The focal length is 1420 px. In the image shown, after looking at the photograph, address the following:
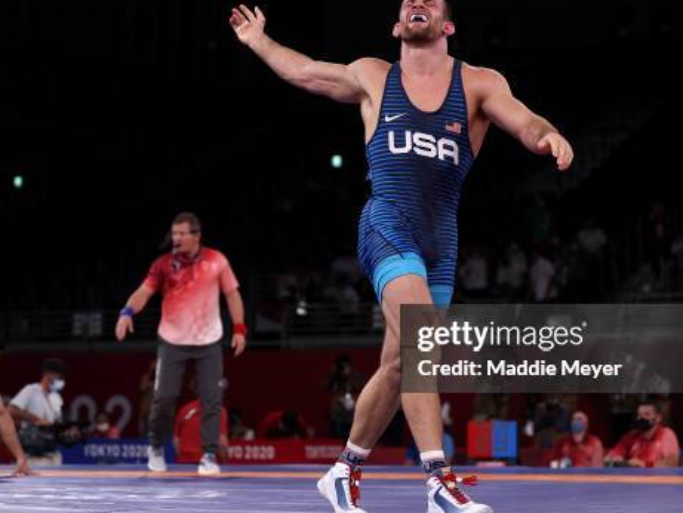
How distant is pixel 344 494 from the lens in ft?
17.4

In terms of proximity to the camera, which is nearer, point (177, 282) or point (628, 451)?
point (177, 282)

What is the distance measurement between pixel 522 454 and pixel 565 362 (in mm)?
3630

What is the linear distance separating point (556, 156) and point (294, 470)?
19.5ft

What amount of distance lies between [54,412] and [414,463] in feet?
11.2

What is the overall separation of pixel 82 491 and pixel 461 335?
26.5ft

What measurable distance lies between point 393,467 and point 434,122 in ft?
17.6

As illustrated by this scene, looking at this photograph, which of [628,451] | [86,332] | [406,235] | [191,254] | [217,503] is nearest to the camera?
[406,235]

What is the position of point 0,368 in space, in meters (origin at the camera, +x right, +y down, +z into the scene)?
(-4.70, 1.54, 19.51)

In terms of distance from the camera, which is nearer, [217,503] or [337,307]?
[217,503]

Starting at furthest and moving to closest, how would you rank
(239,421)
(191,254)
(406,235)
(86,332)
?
(86,332) > (239,421) > (191,254) > (406,235)

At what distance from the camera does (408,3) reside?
539 centimetres

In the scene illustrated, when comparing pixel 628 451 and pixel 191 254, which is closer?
pixel 191 254

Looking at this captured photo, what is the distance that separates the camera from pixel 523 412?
15710 millimetres

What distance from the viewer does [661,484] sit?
7.62 metres

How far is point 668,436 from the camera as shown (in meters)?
12.1

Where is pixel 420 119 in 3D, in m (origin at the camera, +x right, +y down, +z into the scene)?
(0.29, -0.51, 5.33)

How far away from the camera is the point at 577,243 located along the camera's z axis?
62.9 feet

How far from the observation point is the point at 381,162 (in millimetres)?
5364

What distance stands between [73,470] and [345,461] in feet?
17.5

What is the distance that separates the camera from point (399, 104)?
17.6 ft

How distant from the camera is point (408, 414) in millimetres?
5125

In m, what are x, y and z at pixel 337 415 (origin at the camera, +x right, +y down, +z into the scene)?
(-0.05, 1.76, 15.68)
